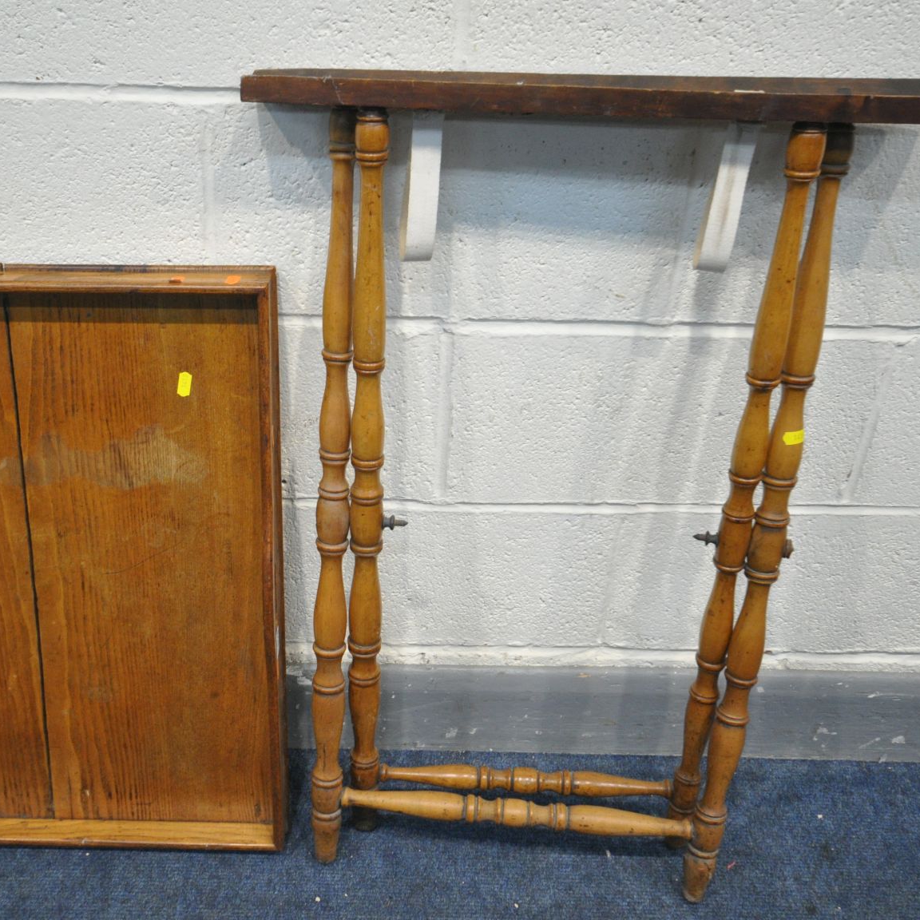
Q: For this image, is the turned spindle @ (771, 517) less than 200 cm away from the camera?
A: yes
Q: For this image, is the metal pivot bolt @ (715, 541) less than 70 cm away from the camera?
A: no
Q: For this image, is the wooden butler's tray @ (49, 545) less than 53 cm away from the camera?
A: no
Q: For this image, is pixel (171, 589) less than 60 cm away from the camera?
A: no
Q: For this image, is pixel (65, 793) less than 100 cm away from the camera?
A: no
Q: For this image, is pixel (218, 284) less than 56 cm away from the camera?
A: no
